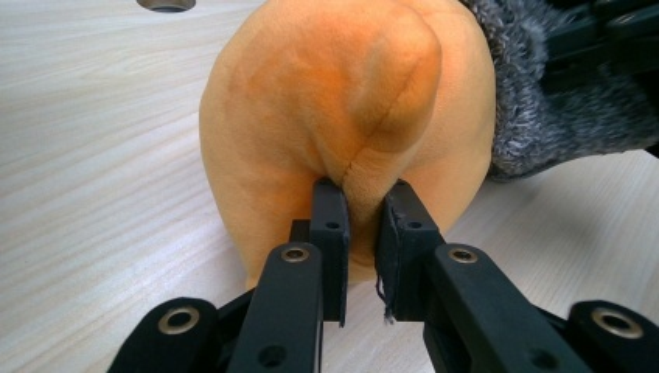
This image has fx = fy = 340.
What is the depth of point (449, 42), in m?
0.10
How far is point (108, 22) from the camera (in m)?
0.26
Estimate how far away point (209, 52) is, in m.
0.27
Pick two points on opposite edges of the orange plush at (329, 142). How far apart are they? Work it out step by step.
True size ≈ 10.3 cm
Edge pixels: (201, 142), (490, 142)
Size in the image = 490 − 201 = 289 px
